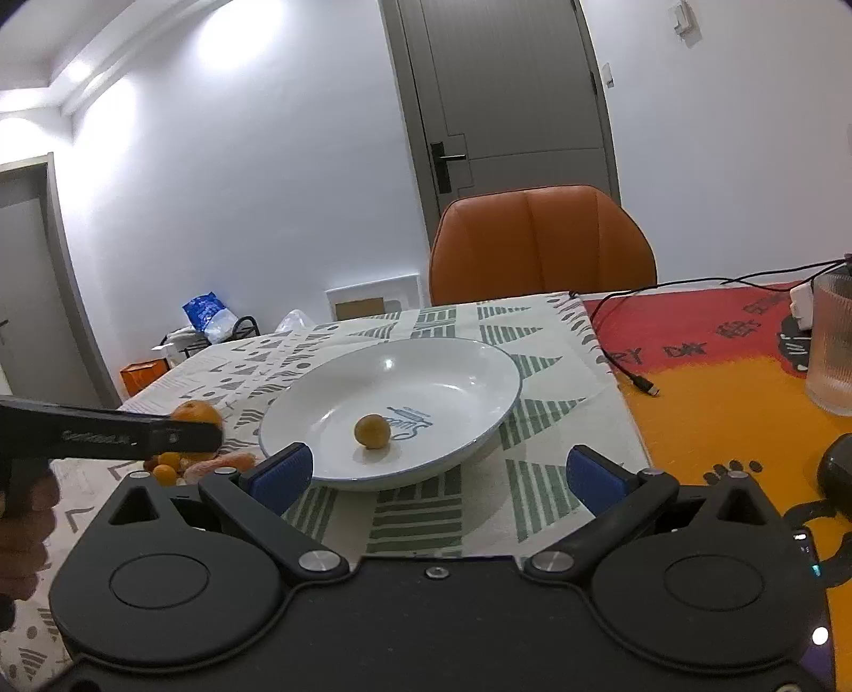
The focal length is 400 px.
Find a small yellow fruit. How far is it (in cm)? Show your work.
Pixel: (371, 431)
Edges: (354, 431), (390, 431)
Size in the image = 390 - 354 = 36 px
Real size ≈ 2.7 cm
Distance = focal length * real size / size in the image = 400 * 2.7 / 36 = 30.0 cm
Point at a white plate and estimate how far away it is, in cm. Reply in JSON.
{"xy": [442, 395], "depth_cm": 34.4}
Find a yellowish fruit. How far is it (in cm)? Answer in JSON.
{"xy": [166, 477], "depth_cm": 27.2}
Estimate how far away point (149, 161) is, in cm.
167.9
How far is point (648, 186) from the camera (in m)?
1.233
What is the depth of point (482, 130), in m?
1.526
